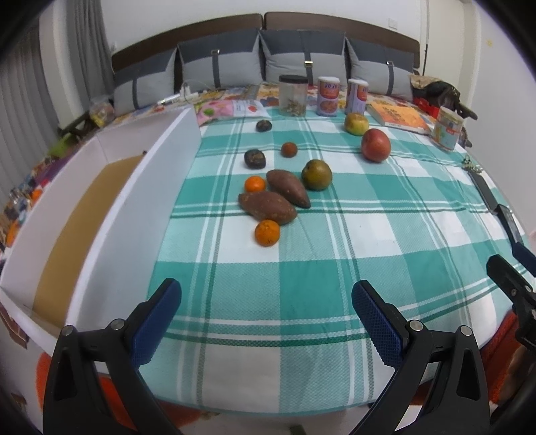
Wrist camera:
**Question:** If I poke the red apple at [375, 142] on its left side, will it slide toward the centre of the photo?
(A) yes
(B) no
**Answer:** (B) no

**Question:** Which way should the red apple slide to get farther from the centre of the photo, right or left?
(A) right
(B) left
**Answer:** (A) right

